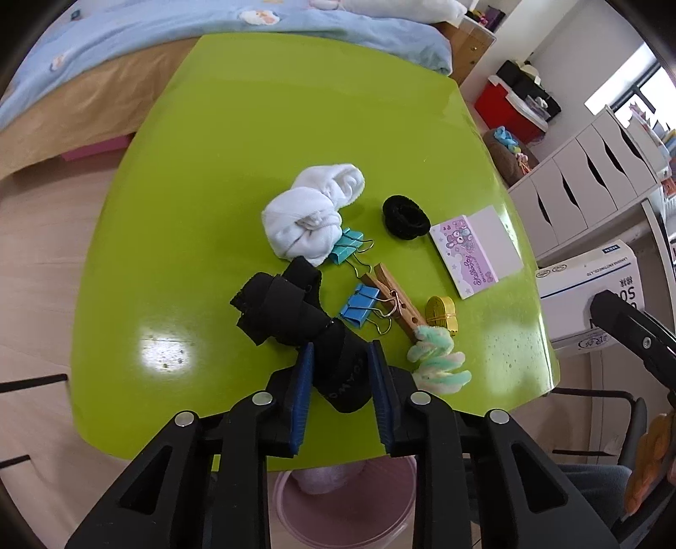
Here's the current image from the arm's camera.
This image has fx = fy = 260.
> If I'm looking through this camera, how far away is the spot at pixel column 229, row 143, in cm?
~17.6 centimetres.
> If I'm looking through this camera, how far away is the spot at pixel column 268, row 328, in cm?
~10.5 centimetres.
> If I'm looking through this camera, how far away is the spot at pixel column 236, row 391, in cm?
~12.7 centimetres.
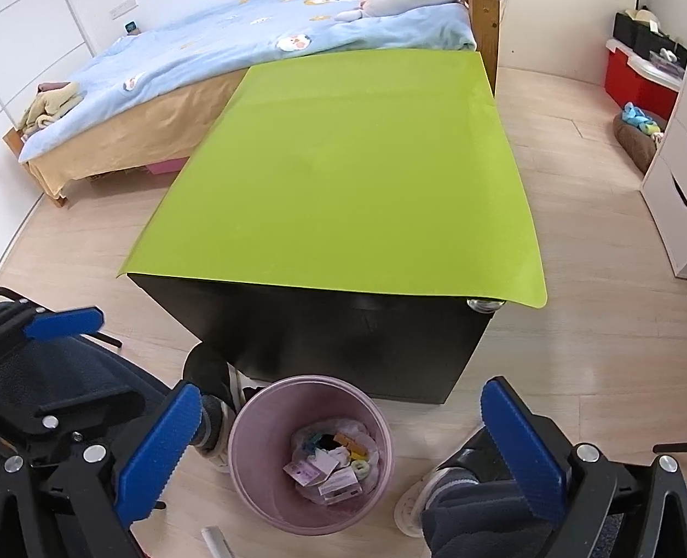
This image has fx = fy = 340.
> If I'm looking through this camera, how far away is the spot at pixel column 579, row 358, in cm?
~55.5 centimetres.
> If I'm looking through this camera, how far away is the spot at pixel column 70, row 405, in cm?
~9.9 centimetres.
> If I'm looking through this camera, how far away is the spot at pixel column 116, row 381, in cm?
~29.2 centimetres.
